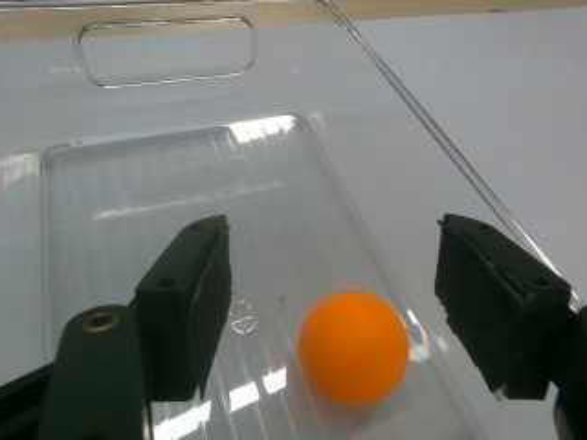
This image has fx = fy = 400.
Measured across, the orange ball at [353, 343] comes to 41 millimeters.
